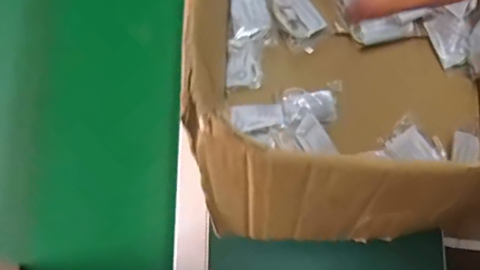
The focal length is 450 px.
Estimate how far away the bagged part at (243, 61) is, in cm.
58.7
